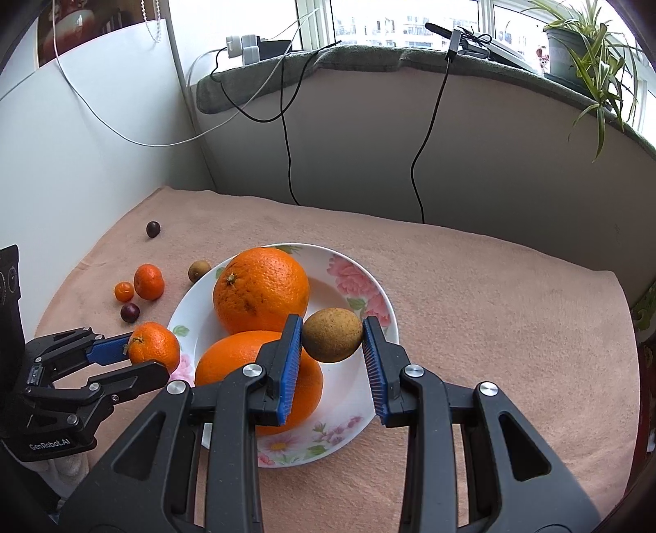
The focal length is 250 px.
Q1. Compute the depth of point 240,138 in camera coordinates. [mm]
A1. roughly 448 mm

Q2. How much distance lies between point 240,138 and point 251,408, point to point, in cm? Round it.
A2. roughly 51 cm

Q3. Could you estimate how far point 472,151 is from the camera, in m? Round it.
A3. roughly 0.30 m

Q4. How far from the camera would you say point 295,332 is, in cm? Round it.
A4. roughly 10 cm

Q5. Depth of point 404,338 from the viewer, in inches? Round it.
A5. roughly 7 in

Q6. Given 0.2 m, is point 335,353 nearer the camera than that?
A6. yep

